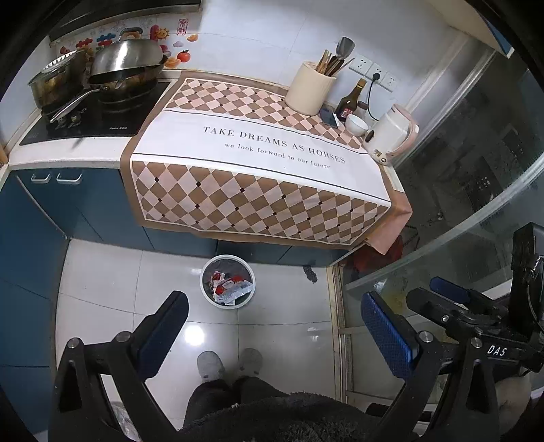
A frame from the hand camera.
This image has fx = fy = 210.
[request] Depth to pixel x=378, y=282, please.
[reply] 41.0 inches
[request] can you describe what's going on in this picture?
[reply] it's a kitchen seen from above through a wide lens, with a long counter covered by a checkered cloth and dark blue cabinets below. there are pots on a black stove at one end and a kettle at the other. black gripper parts stick into the view near the bottom, and someone's feet are on the tiled floor.
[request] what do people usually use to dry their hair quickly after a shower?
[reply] a hair dryer
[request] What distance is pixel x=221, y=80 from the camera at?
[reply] 29.4 inches
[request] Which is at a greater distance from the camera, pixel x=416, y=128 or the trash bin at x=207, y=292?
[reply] the trash bin at x=207, y=292
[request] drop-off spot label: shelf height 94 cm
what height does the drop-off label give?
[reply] the label says 94 cm.
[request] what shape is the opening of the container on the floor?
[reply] it's round.
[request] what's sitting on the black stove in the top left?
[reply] metal pots with lids
